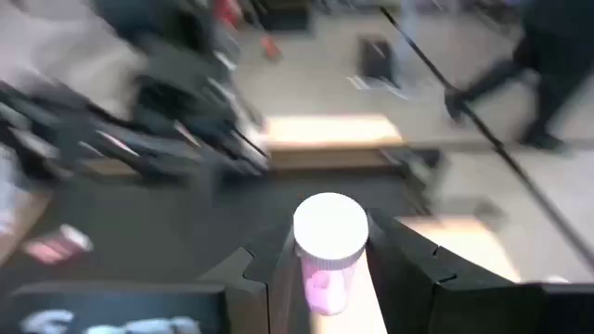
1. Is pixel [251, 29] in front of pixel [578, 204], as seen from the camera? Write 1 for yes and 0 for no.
0
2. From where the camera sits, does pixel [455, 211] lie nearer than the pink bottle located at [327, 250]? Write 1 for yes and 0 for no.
0
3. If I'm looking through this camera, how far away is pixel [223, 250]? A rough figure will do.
around 0.5 metres
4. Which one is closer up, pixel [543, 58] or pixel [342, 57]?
pixel [543, 58]
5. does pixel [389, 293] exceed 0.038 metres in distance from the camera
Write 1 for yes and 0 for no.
1
